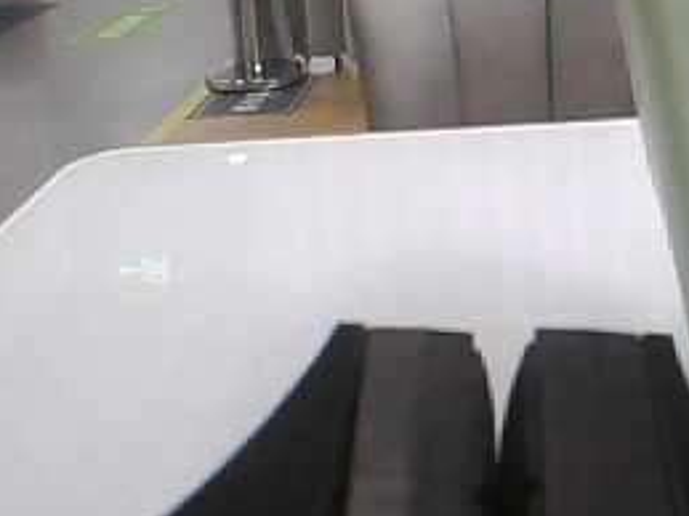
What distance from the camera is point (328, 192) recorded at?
0.84m

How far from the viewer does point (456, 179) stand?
0.84 metres

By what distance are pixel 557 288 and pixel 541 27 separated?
999 millimetres

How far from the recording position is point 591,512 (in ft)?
0.29

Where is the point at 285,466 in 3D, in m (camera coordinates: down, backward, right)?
(0.015, -0.095, -0.004)

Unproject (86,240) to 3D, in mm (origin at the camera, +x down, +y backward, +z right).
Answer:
(-12, -805, -152)

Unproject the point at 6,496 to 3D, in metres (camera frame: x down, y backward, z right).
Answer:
(0.091, -0.544, -0.130)

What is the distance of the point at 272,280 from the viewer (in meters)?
0.72

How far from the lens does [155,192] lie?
87.8 cm

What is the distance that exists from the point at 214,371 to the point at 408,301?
10.7 cm

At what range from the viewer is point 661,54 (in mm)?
303

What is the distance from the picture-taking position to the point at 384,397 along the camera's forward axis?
10.4 centimetres

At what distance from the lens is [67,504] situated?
532mm

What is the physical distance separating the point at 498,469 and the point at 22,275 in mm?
693

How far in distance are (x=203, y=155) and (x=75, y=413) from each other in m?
0.37

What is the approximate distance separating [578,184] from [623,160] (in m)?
0.05

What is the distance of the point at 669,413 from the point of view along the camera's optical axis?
0.325 feet
